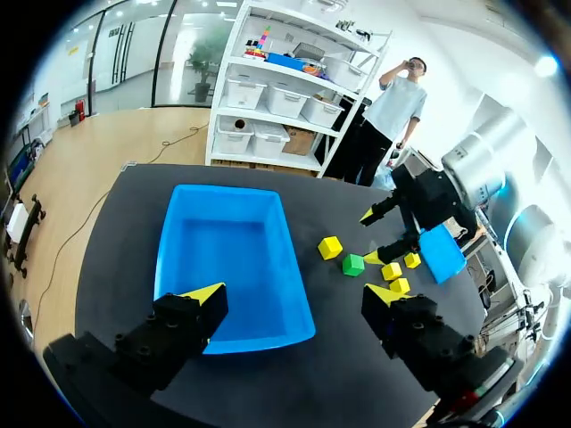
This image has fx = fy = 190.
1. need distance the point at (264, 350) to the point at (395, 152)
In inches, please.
101.0 inches
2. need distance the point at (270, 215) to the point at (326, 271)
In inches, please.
5.6 inches
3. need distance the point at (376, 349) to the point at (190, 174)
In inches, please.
19.9 inches
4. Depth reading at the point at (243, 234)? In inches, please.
12.3 inches
